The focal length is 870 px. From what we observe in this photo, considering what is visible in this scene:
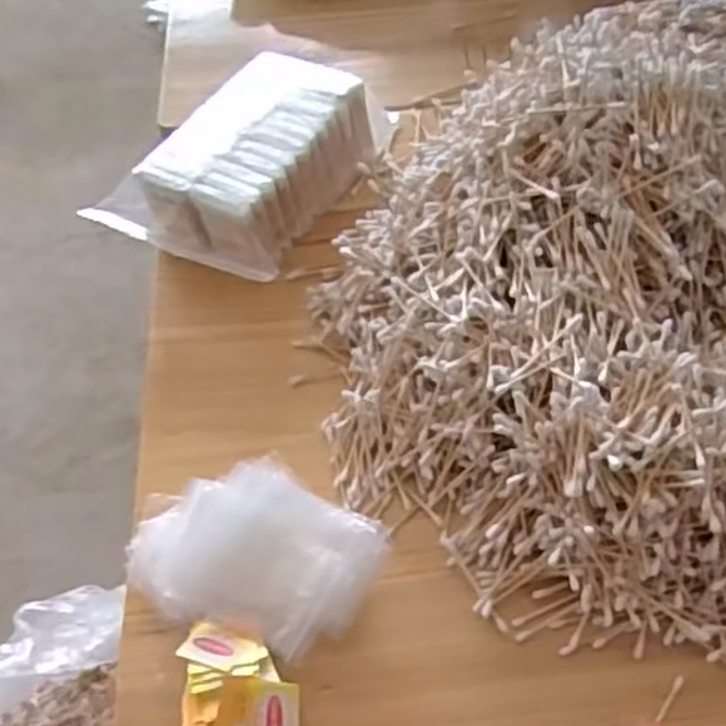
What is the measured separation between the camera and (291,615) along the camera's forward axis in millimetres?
511

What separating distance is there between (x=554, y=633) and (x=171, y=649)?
23.2cm

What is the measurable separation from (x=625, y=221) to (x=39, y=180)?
1285 millimetres

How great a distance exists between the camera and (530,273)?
22.58 inches

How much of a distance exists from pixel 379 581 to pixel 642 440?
0.587 feet

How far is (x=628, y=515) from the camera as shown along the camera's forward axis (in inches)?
19.10

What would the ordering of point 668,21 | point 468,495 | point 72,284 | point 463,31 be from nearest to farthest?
point 468,495 → point 668,21 → point 463,31 → point 72,284

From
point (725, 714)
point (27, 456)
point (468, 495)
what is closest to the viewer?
point (725, 714)

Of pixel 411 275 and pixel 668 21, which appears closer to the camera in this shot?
pixel 411 275

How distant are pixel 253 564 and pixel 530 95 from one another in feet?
1.22

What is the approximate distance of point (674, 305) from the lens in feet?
1.91

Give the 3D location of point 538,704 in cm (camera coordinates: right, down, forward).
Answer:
(10.2, 19.8, 48.3)

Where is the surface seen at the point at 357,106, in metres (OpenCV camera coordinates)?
(-0.003, -0.210, 0.742)

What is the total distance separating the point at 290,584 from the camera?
0.52 metres

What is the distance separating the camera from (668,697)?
473 mm

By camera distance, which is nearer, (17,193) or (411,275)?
(411,275)

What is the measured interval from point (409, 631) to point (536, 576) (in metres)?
0.09

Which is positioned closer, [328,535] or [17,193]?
[328,535]

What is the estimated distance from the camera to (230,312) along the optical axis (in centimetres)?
73.2

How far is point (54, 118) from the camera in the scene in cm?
167.6

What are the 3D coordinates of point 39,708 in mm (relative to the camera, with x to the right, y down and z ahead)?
(-339, 365, 905)

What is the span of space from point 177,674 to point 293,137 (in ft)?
1.36

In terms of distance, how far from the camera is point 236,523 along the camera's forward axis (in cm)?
53.4
